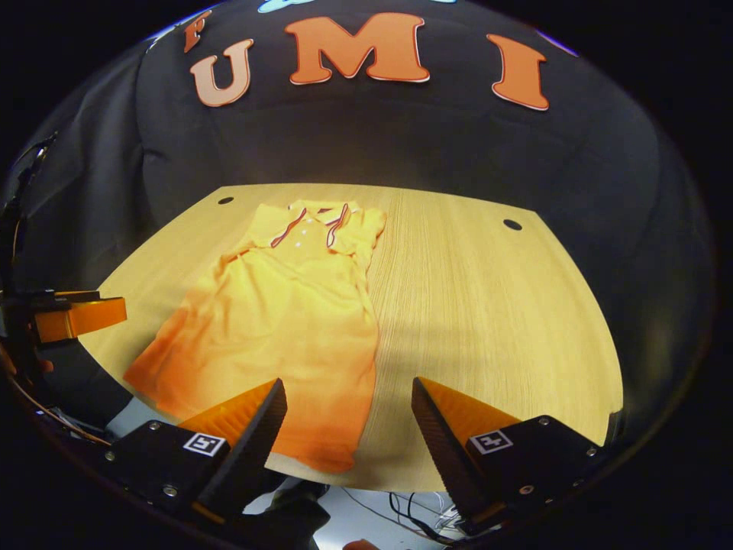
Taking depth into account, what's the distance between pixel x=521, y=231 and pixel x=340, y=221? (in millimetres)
About 428 millimetres.
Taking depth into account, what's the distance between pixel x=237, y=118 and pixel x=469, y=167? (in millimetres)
About 721 millimetres.
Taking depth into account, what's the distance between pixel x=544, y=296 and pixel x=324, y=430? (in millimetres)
About 382 millimetres.
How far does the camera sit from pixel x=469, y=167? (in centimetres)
That's 58 centimetres.
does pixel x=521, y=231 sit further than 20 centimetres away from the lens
yes
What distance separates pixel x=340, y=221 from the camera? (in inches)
18 inches.
